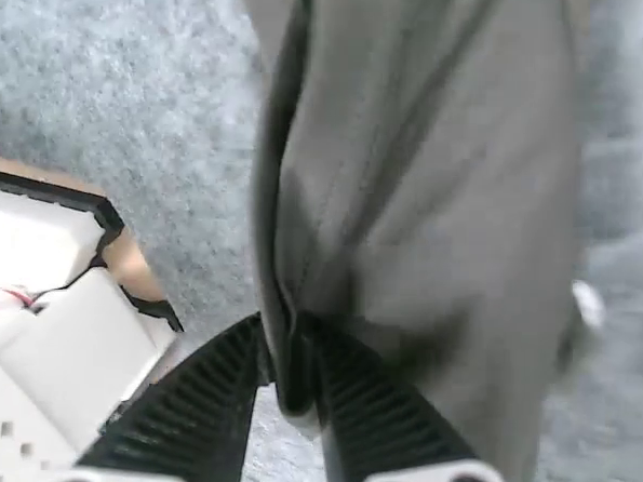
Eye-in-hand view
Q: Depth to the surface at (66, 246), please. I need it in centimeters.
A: 19 centimeters.
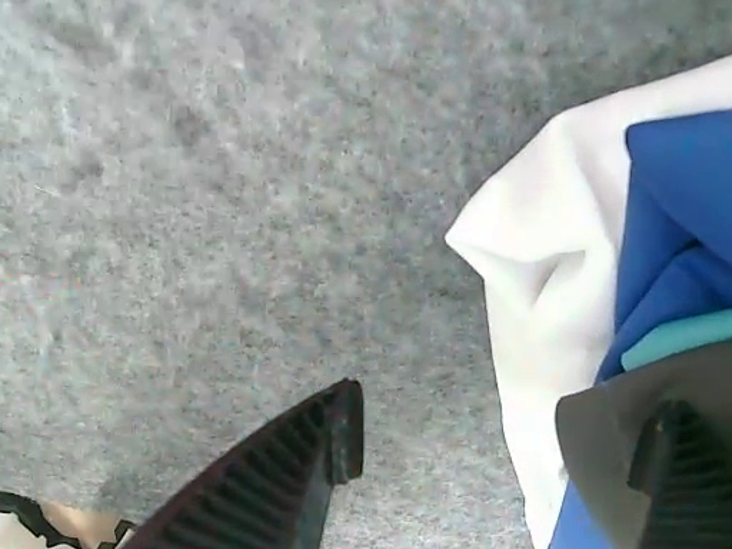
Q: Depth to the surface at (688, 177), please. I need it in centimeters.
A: 11 centimeters.
